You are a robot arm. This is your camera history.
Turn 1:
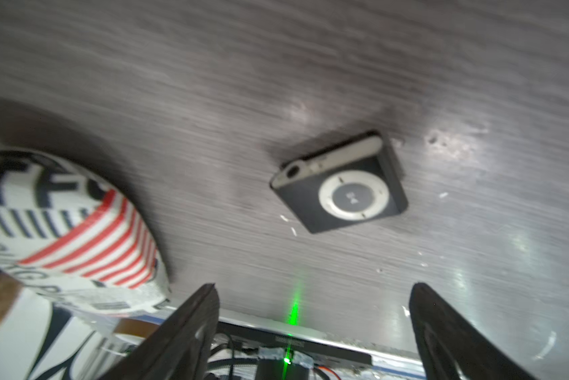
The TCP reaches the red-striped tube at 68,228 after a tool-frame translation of 9.4 centimetres left, 3.0 centimetres up and 0.6 centimetres forward.
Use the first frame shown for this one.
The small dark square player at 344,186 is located 5.3 centimetres from the end effector's fingertips.
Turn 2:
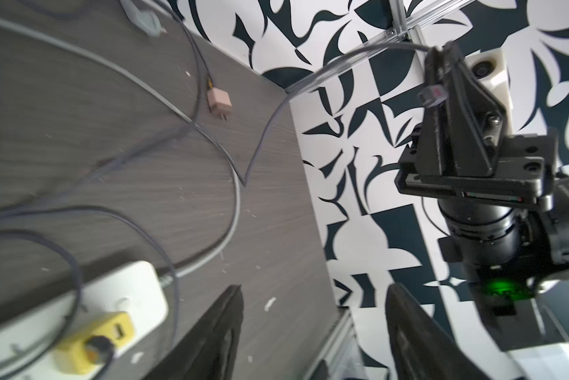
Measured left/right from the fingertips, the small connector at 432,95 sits 7.6 centimetres right.
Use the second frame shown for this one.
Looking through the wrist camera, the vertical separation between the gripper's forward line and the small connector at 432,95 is 6.4 centimetres up.
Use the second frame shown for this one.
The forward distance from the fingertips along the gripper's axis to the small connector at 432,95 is 8.1 centimetres.
